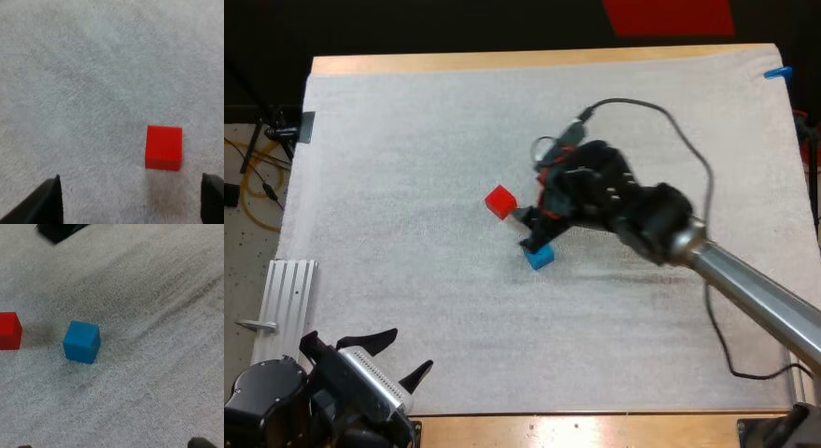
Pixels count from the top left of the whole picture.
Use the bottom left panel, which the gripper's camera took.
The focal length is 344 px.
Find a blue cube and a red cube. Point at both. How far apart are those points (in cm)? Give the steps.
Blue cube: at (81, 340), depth ≈ 44.4 cm
Red cube: at (4, 331), depth ≈ 46.7 cm
Gap in the image plane ≈ 10.6 cm
Depth gap = 46.7 - 44.4 = 2.3 cm
Straight-line distance = √(gap in the image plane² + depth gap²) = √(10.6² + 2.3²) = 10.8 cm
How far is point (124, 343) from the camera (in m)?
0.493
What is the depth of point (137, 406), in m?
0.434
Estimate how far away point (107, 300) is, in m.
0.542
